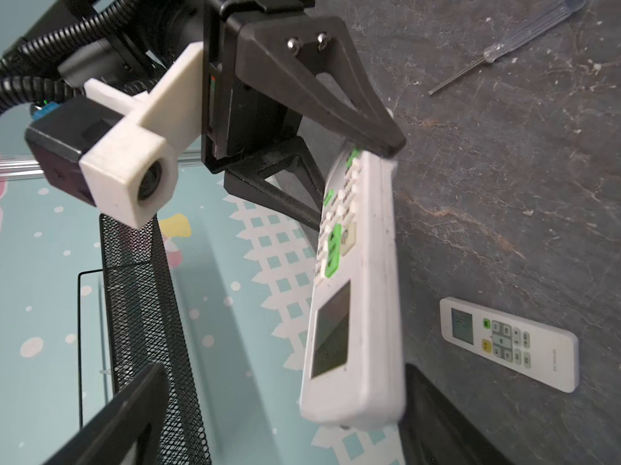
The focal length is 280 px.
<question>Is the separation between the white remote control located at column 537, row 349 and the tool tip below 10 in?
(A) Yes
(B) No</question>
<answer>B</answer>
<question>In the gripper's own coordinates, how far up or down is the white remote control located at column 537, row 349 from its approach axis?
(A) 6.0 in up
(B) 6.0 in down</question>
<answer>B</answer>
